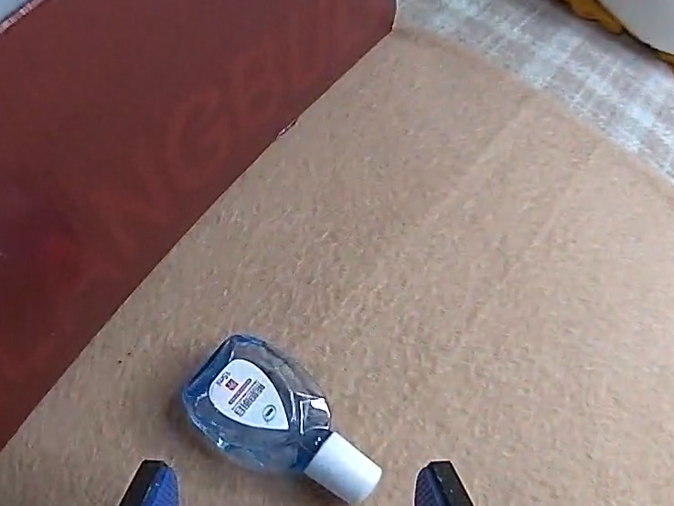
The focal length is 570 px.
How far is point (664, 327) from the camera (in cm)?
16.6
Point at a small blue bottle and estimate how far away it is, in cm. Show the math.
Location: (248, 401)
Opposite edges: (206, 362), (364, 498)
Apparent span = sqrt((364 - 206)^2 + (498 - 362)^2) = 208 px
Real span ≈ 5.5 cm
Depth = focal length * real span / apparent span = 570 * 5.5 / 208 = 15.1 cm
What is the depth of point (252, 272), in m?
0.177
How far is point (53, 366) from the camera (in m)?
0.160
